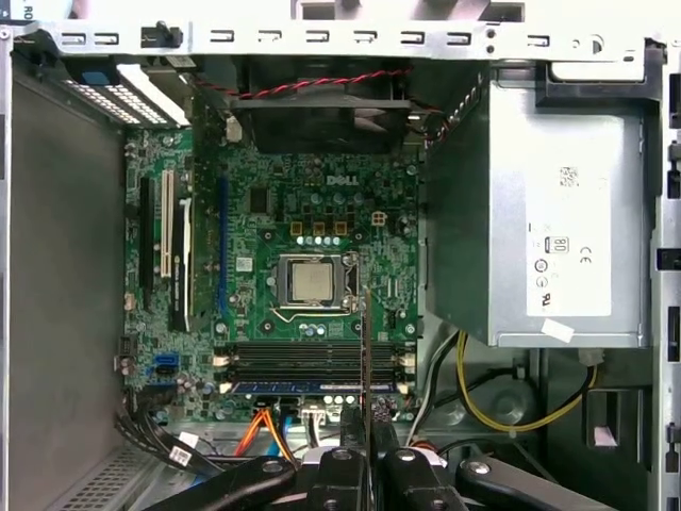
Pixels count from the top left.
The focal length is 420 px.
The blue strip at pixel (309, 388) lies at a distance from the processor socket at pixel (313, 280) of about 0.085 m.
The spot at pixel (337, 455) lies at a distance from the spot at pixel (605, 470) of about 0.221 m.
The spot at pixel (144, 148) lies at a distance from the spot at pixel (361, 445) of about 0.314 m.
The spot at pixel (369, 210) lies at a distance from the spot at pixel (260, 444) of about 0.202 m.
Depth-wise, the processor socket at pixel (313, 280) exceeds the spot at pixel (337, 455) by 0.228 m.
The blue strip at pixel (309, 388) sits 0.331 m from the camera.
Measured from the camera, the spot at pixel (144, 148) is 0.348 m away.
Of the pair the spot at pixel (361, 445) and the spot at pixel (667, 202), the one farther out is the spot at pixel (667, 202).
